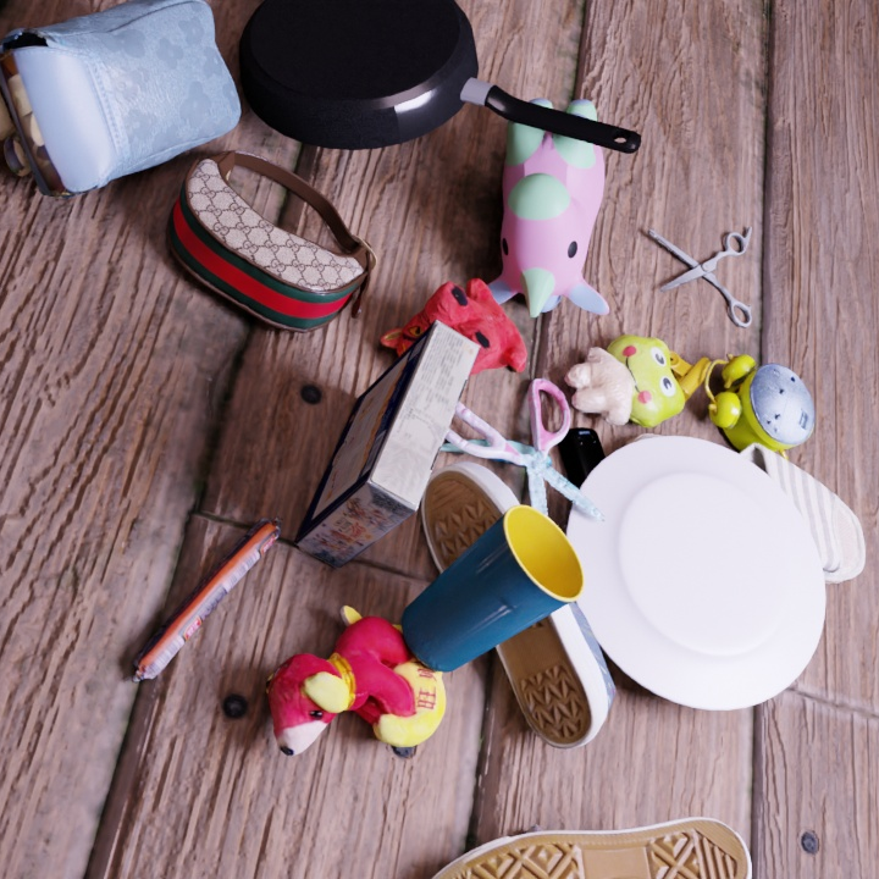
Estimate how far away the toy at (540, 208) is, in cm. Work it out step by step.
Opposite edges: (556, 135), (533, 318)
Actual size across the line of sight ≈ 16.6 cm
Size in pixels = √((556 - 533)² + (318 - 135)²) = 184 px
Focal length ≈ 1120 px
Distance from the camera = focal length × actual size / size in pixels = 1120 × 16.6 / 184 = 101.0 cm
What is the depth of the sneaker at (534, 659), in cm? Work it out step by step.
Opposite edges: (439, 468), (592, 738)
Actual size across the line of sight ≈ 24.1 cm
Size in pixels = √((592 - 439)² + (738 - 468)²) = 310 px
Distance from the camera = focal length × actual size / size in pixels = 1120 × 24.1 / 310 = 87.1 cm
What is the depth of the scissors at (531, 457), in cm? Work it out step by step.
Opposite edges: (455, 407), (601, 519)
Actual size across the line of sight ≈ 15.2 cm
Size in pixels = √((601 - 455)² + (519 - 407)²) = 184 px
Distance from the camera = focal length × actual size / size in pixels = 1120 × 15.2 / 184 = 92.5 cm
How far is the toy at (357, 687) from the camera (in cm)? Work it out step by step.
Opposite edges: (266, 687), (445, 687)
Actual size across the line of sight ≈ 12.5 cm
Size in pixels = 445 - 266 = 179 px
Distance from the camera = focal length × actual size / size in pixels = 1120 × 12.5 / 179 = 78.2 cm
